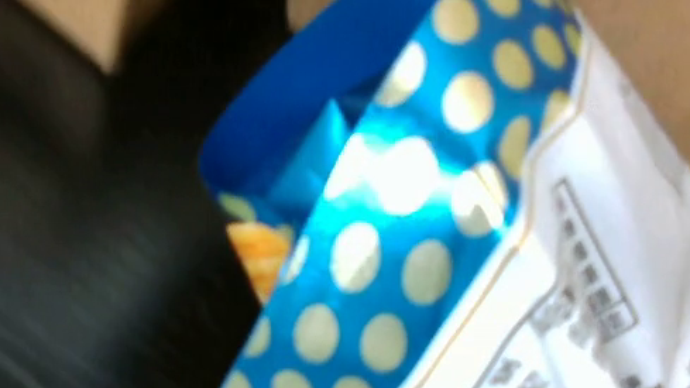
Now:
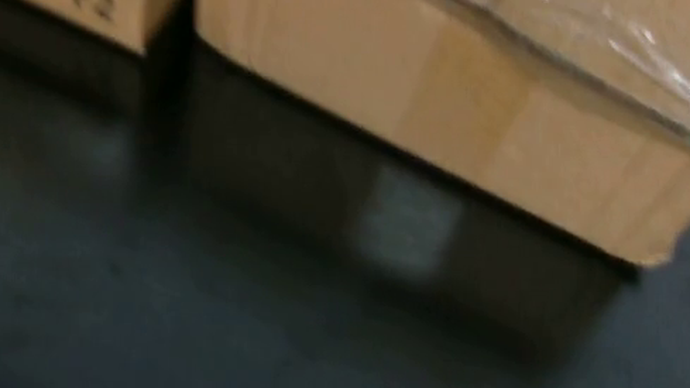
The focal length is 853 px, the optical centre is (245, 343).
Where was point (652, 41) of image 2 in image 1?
out of view
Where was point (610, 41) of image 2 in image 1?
out of view
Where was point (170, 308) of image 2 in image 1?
out of view
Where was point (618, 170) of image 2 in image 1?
out of view
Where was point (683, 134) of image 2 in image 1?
out of view
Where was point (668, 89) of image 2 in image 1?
out of view
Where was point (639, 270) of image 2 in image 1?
out of view
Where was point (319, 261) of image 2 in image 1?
out of view
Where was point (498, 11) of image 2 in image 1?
out of view
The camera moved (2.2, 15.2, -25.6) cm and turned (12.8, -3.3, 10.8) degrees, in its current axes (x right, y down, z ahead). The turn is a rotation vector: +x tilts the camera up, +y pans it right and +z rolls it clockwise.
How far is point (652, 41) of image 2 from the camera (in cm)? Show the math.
In image 1: out of view, so can't triangulate
Depth ≈ 37.2 cm
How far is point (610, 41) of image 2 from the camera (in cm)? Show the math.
In image 1: out of view, so can't triangulate
Depth ≈ 38.0 cm
